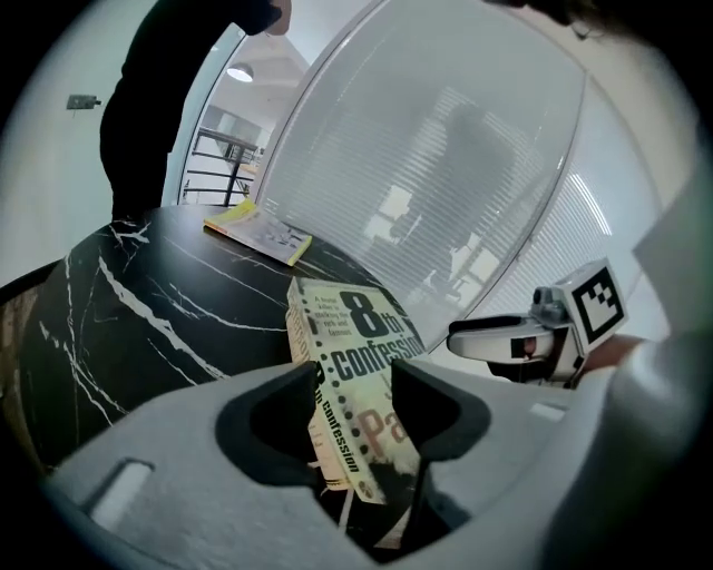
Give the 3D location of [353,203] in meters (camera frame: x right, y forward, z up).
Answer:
(-0.011, 0.602, 0.301)

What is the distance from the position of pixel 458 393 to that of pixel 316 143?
80.4 centimetres

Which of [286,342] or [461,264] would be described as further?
[461,264]

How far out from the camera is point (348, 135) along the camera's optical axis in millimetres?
516

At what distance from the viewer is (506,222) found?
48.5 centimetres

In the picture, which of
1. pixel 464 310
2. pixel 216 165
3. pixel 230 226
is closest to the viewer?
pixel 230 226

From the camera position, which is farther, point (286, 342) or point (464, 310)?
point (464, 310)

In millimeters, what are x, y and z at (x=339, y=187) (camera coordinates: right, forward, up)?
(-67, 594, 365)

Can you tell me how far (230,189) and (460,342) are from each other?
2.39 meters

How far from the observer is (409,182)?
1.742ft

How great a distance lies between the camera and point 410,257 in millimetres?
617

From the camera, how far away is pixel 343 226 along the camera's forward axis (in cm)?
64.0

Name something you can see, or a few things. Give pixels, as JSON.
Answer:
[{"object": "table", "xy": [146, 312]}]

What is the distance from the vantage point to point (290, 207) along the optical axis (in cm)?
66.3

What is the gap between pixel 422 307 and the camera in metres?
0.67

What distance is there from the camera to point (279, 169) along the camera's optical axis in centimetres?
61.5

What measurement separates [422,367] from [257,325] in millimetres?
236

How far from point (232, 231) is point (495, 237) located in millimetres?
847
